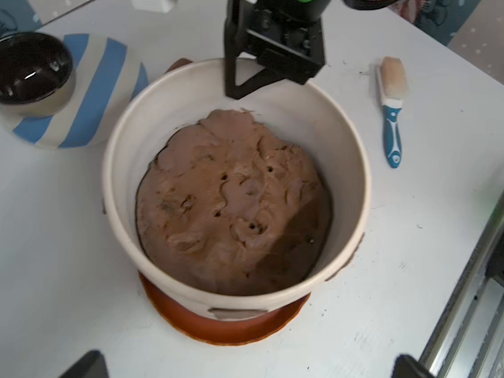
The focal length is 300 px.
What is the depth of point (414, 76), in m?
0.543
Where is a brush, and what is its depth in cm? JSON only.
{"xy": [392, 118], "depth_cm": 47.8}
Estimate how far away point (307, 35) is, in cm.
21.2
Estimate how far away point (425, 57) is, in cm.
56.5
